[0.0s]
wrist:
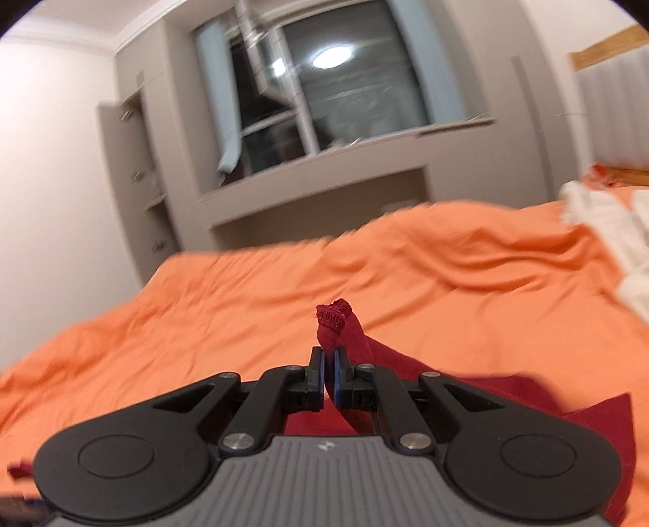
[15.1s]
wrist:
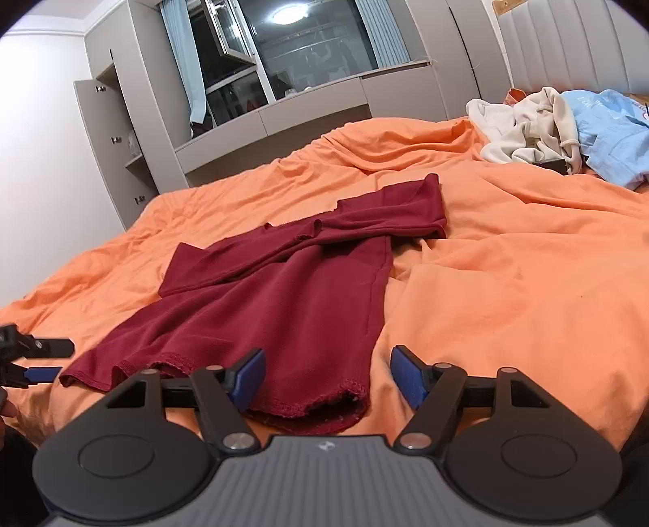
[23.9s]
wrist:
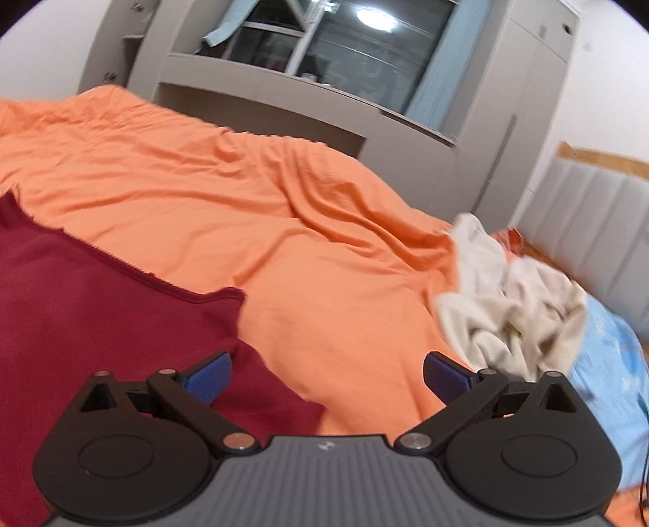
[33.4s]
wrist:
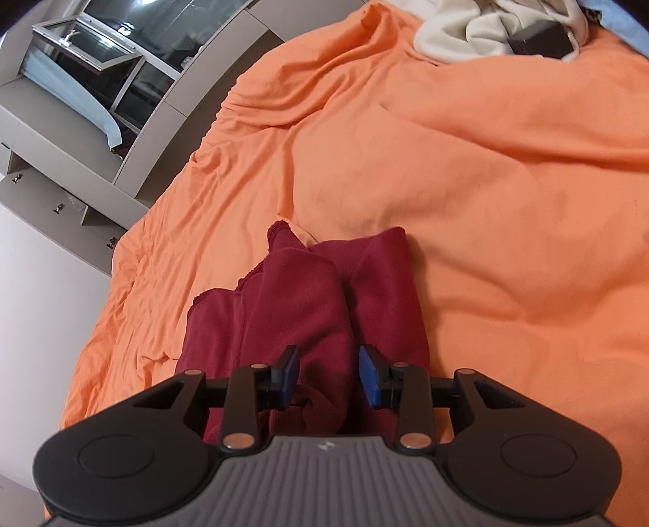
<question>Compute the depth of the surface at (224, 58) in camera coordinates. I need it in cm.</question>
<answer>118</answer>
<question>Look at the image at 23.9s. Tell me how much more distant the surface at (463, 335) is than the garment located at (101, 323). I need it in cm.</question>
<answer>19</answer>
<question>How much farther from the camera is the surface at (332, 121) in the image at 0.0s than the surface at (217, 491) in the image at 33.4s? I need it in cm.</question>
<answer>227</answer>
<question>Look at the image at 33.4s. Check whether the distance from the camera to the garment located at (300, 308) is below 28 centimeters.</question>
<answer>yes</answer>
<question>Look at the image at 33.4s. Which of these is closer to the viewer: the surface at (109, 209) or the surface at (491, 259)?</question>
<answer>surface at (491, 259)</answer>
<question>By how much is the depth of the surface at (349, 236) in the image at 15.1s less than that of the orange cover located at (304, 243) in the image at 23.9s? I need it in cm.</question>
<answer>10</answer>
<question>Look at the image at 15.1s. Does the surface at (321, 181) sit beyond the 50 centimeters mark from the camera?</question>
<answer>yes</answer>
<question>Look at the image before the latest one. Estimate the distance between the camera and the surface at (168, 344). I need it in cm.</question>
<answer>21</answer>
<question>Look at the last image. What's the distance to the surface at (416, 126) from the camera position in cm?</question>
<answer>20</answer>
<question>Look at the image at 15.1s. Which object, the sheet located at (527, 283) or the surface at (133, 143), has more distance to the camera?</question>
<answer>surface at (133, 143)</answer>
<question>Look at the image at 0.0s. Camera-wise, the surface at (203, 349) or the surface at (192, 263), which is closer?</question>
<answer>surface at (203, 349)</answer>
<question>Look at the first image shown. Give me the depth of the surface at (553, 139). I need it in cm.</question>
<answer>120</answer>
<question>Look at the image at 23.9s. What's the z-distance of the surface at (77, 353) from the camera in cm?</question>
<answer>15</answer>
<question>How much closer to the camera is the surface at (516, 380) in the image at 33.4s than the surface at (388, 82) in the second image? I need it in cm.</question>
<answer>140</answer>
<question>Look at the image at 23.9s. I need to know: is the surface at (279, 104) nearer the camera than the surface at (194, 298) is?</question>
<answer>no</answer>
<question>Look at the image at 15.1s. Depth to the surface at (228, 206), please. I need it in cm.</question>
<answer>104</answer>
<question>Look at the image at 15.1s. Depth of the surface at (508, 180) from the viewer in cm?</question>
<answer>38</answer>
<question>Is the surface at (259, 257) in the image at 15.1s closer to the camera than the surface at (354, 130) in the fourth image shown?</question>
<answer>no</answer>
